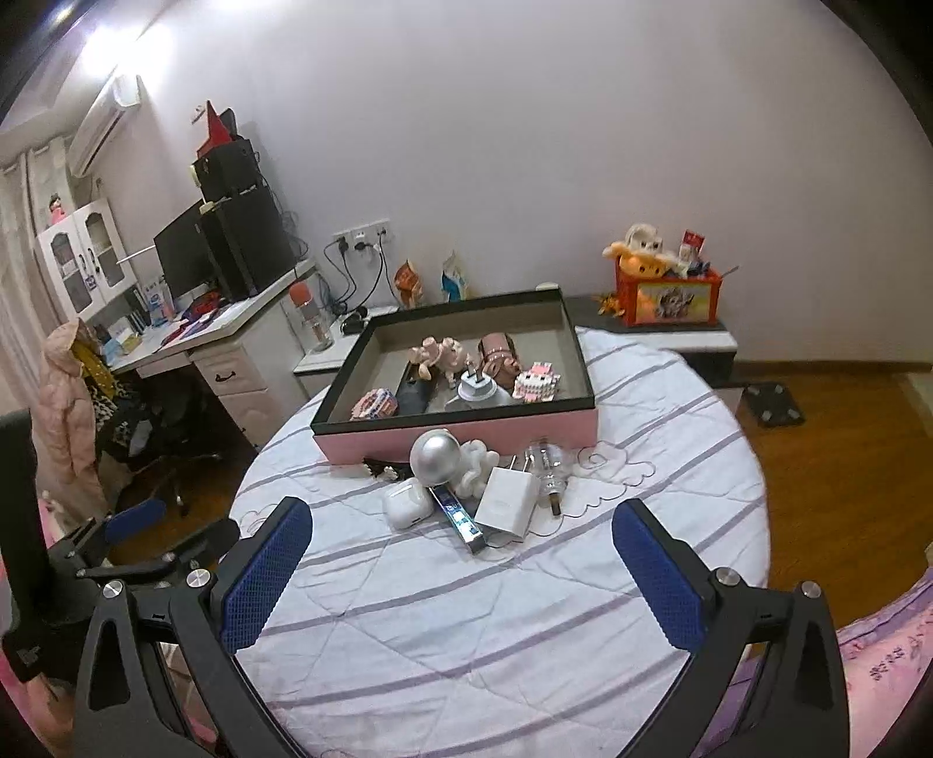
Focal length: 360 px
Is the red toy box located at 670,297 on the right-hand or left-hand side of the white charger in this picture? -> right
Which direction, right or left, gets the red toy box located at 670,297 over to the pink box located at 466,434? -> left
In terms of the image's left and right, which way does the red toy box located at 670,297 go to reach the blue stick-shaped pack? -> left
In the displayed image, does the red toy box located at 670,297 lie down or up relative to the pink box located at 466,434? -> up
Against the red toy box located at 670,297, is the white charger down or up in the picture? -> down
